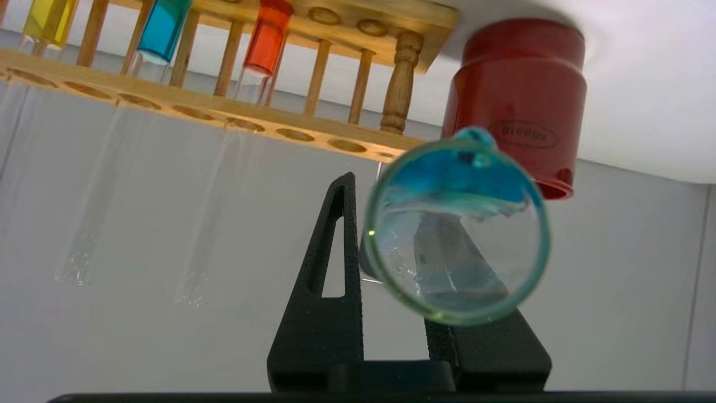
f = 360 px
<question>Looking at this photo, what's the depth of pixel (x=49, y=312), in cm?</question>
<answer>Estimated at 37.7 cm.</answer>
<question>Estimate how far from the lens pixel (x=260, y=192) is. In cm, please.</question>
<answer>Depth: 40.1 cm.</answer>
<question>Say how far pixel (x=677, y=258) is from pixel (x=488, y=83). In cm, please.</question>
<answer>It's about 43.3 cm.</answer>
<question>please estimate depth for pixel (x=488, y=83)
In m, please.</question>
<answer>It's 0.197 m away.</answer>
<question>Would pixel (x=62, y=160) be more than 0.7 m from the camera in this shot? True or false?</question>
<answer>false</answer>
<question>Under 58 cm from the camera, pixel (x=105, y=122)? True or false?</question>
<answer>true</answer>
